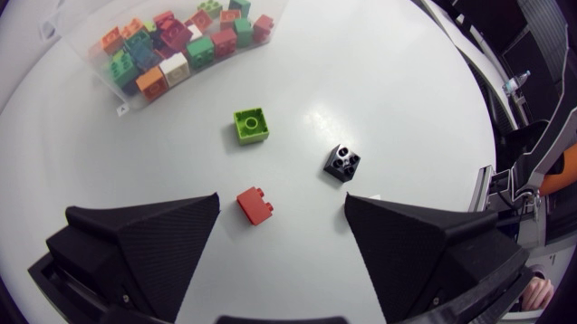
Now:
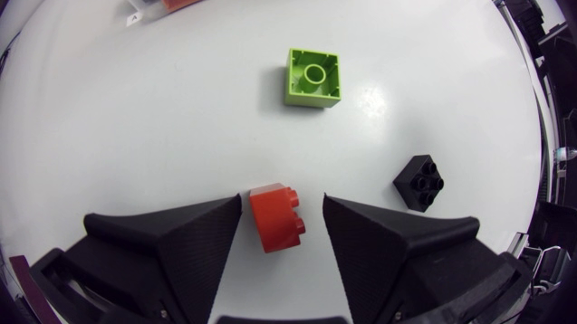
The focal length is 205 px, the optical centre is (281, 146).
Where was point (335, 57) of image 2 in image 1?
[260, 109]
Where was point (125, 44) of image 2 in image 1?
[123, 130]
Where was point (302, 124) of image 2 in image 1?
[254, 153]
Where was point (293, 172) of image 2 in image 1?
[257, 182]
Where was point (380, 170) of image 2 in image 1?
[312, 165]
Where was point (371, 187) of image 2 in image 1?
[309, 176]
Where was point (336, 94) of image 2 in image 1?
[266, 130]
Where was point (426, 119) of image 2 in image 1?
[336, 122]
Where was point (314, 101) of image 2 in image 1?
[256, 138]
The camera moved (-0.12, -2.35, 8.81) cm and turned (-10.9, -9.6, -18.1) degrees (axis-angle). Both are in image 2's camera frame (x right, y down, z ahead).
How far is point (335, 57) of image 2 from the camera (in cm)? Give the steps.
Same point in image 1: (260, 109)
Lens distortion: too large to triangulate
Depth ≈ 11.8 cm
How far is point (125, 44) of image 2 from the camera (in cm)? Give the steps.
Same point in image 1: (123, 130)
Lens distortion: too large to triangulate
Depth ≈ 12.5 cm
